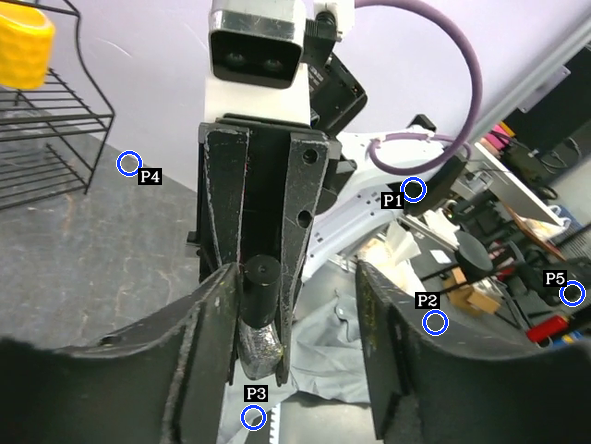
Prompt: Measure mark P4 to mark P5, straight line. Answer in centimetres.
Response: 399.9 centimetres

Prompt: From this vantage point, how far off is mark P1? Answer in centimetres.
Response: 50.7 centimetres

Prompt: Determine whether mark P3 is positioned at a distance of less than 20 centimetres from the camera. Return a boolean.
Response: False

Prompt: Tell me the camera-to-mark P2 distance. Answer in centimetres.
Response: 8.5 centimetres

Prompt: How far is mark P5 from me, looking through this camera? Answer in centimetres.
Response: 336.7 centimetres

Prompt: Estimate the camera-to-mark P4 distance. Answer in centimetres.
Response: 72.4 centimetres

